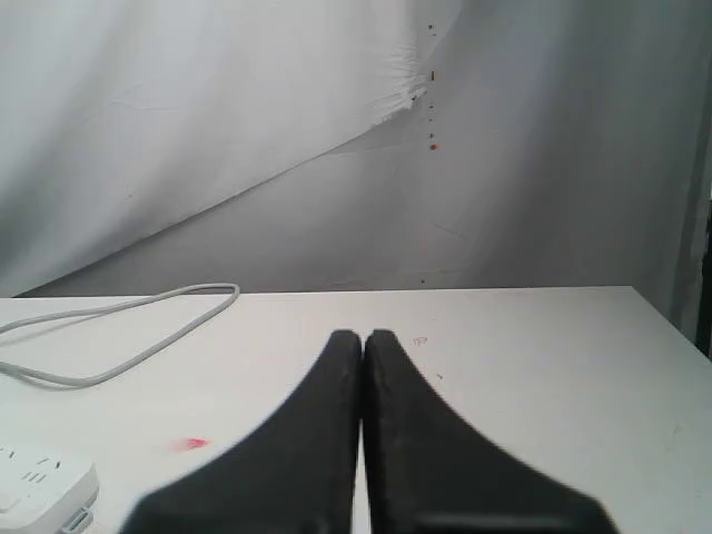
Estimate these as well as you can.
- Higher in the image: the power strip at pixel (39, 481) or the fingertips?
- the fingertips
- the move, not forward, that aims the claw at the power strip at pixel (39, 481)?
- left 21.3 cm, then down 20.8 cm
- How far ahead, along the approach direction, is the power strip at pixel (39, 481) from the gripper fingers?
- 19.7 cm
